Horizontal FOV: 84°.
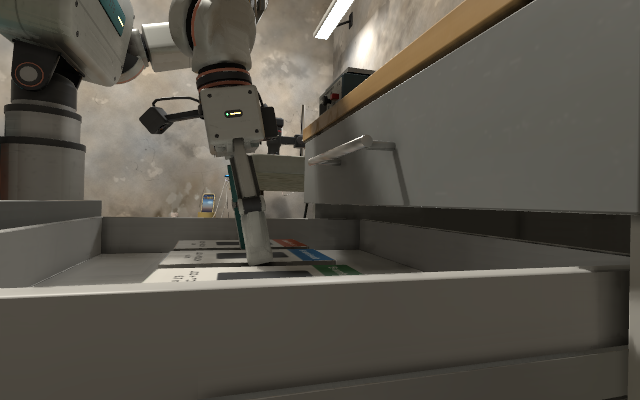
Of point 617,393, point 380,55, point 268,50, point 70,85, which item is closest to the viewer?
point 617,393

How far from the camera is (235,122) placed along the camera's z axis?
376mm

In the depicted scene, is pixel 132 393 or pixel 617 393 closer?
pixel 132 393

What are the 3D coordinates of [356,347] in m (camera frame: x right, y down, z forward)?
(0.015, 0.061, 0.147)

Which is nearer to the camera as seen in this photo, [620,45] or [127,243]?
[620,45]

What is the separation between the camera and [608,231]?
0.66 meters

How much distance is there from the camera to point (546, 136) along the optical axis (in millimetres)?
193

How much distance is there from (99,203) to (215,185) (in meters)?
1.56

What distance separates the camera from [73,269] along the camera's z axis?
45.2cm

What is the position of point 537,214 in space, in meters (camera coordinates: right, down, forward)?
(0.495, 0.033, 0.810)

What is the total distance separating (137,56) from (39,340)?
1185mm

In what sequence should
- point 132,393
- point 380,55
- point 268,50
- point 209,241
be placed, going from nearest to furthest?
point 132,393 < point 209,241 < point 380,55 < point 268,50

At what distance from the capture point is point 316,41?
2321mm

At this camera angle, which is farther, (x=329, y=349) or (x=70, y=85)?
(x=70, y=85)

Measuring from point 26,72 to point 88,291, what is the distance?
88.4 cm

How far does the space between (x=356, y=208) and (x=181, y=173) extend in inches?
64.10

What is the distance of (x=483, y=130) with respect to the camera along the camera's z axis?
239 mm

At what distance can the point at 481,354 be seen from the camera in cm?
16.5

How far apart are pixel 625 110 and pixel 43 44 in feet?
3.18

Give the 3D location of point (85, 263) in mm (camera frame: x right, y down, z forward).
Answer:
(-326, 88, 494)

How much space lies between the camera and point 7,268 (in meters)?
0.32

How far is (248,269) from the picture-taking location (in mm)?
343

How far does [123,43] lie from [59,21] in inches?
13.42
